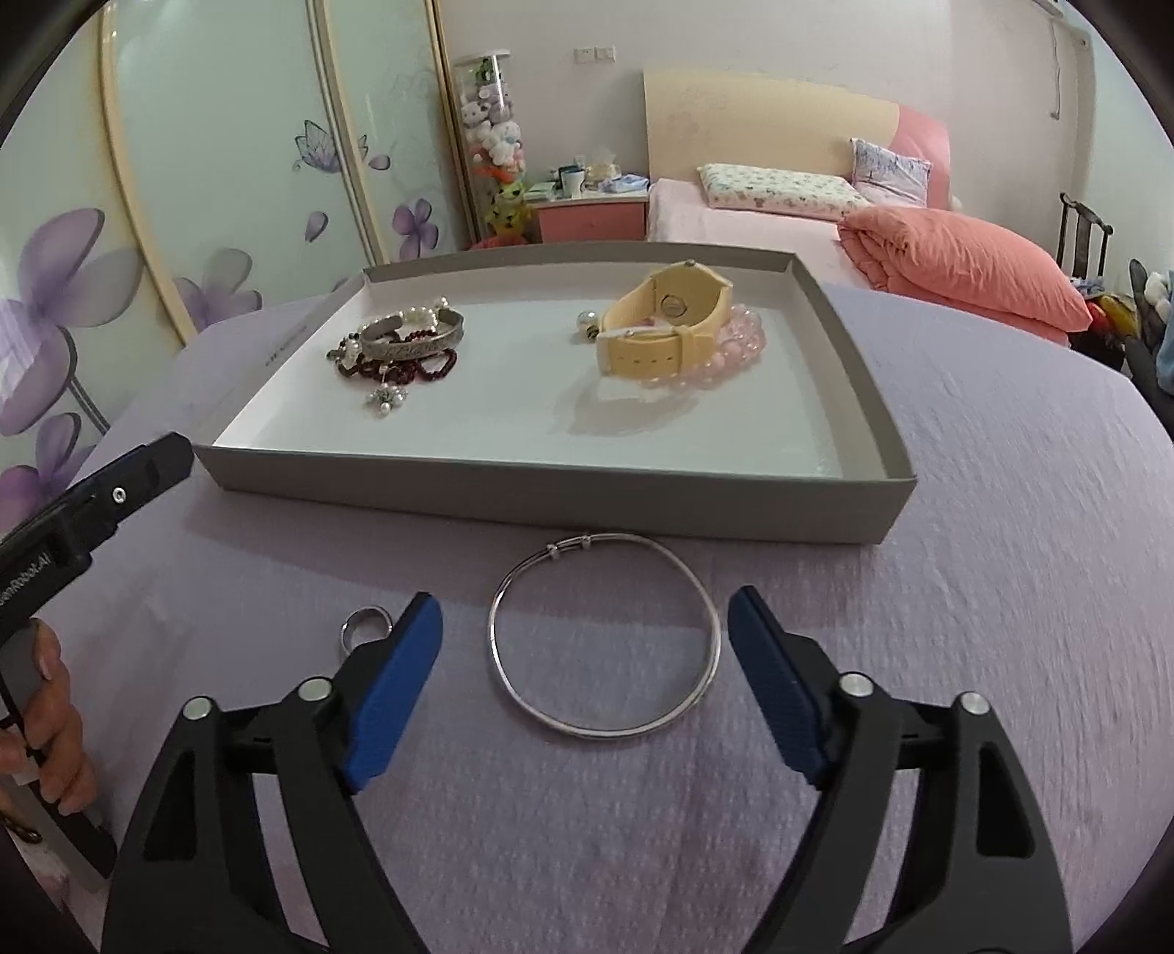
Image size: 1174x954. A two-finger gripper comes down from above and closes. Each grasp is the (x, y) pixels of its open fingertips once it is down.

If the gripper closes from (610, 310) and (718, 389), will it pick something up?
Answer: Yes

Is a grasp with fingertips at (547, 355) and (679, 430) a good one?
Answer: No

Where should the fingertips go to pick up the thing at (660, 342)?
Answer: [[599, 316], [736, 382]]

